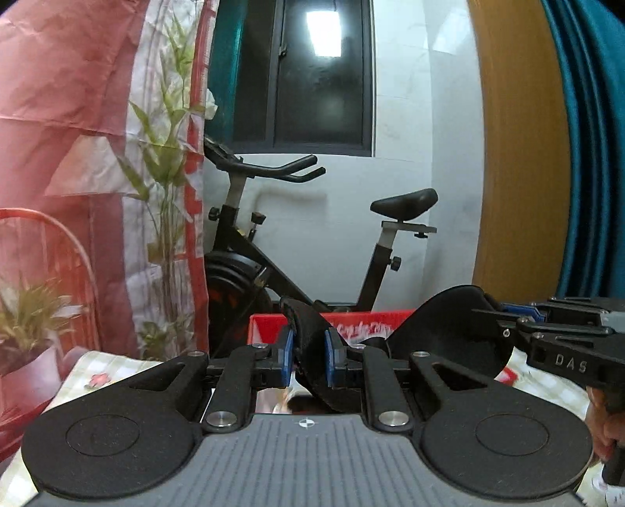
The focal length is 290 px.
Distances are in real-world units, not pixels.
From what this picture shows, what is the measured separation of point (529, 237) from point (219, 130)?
4.984 ft

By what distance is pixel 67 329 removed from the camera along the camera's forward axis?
407 mm

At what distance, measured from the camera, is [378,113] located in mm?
1192

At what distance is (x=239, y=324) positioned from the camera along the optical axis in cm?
112.5

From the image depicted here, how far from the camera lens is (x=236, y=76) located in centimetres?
139.1

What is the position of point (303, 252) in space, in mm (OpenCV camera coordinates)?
(-28, -52, 1352)

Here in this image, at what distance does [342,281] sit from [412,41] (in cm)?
127.4

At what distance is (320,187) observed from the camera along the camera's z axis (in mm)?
1292

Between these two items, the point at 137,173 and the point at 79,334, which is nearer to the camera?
the point at 79,334

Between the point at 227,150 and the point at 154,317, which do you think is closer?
the point at 154,317

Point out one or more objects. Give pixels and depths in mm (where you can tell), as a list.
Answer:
- exercise bike [268, 268]: 1101 mm
- padded eye mask [441, 332]: 203 mm
- table [109, 371]: 419 mm
- tall leafy plant [168, 164]: 725 mm
- red box [375, 324]: 464 mm
- dark window [324, 74]

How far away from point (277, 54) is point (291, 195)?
833 millimetres

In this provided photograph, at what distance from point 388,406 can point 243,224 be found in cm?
109.0

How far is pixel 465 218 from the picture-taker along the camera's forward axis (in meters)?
0.889

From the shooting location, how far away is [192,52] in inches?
27.71

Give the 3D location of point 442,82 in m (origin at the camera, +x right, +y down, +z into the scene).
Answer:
(0.567, -0.775, 0.978)

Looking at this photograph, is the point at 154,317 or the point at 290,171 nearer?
the point at 154,317

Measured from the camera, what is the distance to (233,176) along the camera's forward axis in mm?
1029
